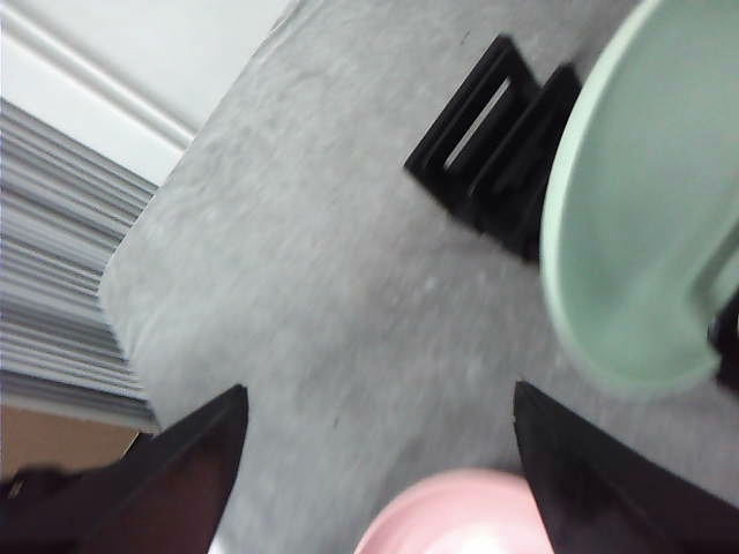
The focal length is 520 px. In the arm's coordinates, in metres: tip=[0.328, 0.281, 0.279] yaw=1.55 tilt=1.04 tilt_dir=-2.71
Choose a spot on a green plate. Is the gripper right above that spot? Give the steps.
Green plate: at (635, 231)
Where the gripper would land: (631, 505)
Offset right in the picture ~ 0.050 m
Offset up in the picture ~ 0.103 m
Picture right, in the arm's axes = (cos(yaw), sin(yaw)) = (cos(1.55), sin(1.55)) = (0.021, 1.000)
Picture up, in the arm's axes = (-sin(yaw), cos(yaw)) = (-1.000, 0.021)
Move = offset right * picture right + offset up * picture up = 0.050 * (0.021, 1.000) + 0.103 * (-1.000, 0.021) = (-0.102, 0.052) m
Target = tip + move = (0.328, 0.281) + (-0.102, 0.052) = (0.226, 0.333) m
Distance to move = sqrt((-0.102)**2 + 0.052**2) = 0.114 m
Lined up (within 0.02 m)? 0.114 >= 0.02, so no
